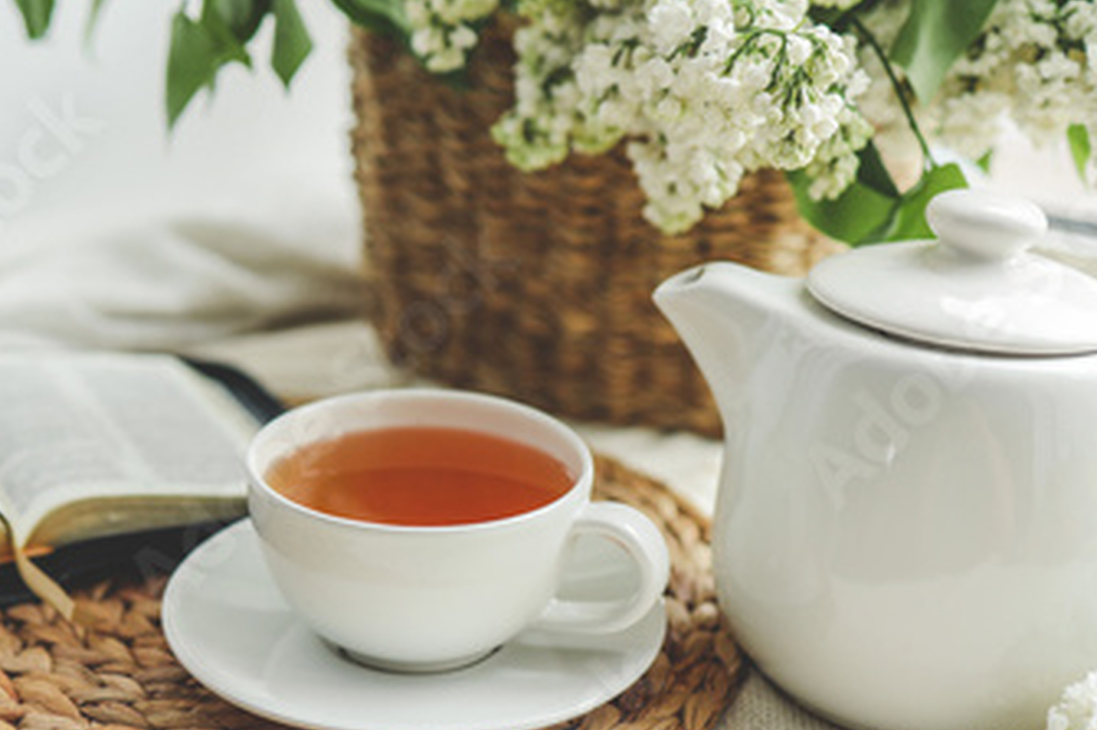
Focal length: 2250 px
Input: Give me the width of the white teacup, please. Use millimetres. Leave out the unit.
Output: 85
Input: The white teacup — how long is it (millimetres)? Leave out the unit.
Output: 128
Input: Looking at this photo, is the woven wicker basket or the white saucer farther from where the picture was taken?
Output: woven wicker basket
